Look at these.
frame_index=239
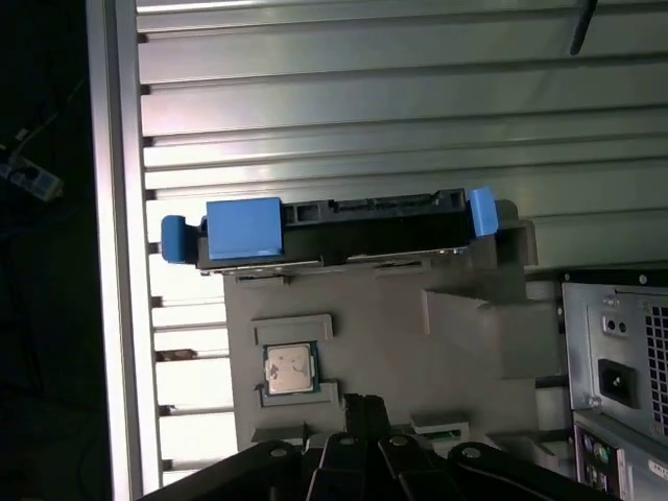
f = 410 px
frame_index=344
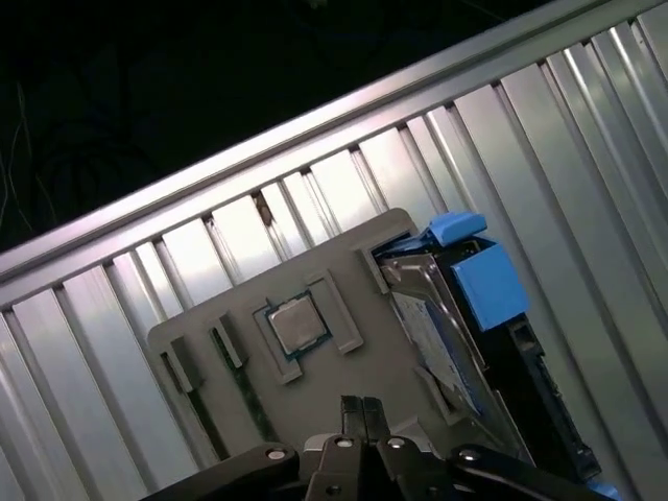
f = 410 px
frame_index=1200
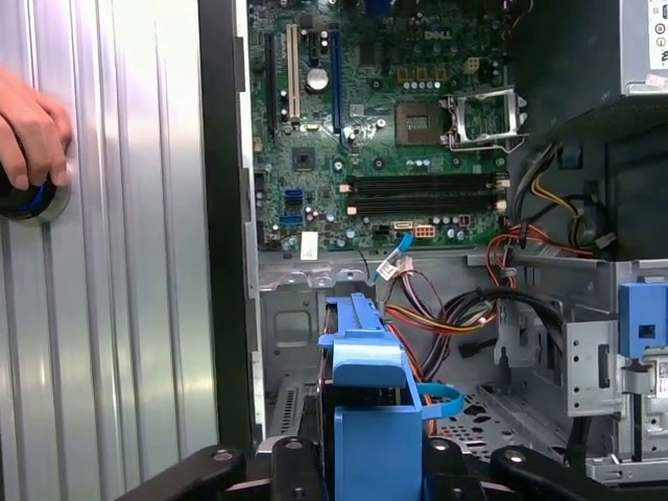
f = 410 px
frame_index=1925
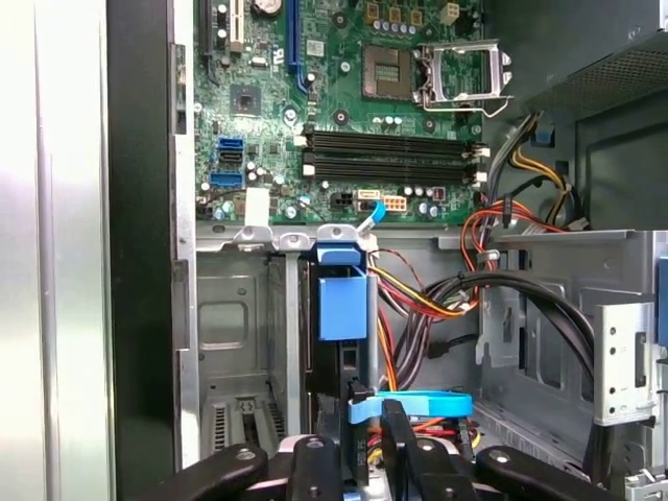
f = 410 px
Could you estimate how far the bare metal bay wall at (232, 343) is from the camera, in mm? 312
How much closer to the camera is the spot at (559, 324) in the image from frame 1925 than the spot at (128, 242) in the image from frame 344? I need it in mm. 46
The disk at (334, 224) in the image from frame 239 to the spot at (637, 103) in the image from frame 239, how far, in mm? 302
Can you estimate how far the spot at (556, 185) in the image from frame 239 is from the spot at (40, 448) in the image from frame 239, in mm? 1340
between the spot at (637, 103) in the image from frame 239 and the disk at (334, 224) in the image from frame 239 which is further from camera spot at (637, 103) in the image from frame 239
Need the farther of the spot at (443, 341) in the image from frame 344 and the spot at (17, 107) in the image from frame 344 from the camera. spot at (17, 107) in the image from frame 344
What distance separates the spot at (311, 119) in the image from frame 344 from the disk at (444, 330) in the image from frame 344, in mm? 193
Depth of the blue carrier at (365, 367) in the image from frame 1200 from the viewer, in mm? 105
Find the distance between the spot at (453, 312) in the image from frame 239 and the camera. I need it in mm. 216
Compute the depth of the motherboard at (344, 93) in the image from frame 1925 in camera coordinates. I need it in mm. 318
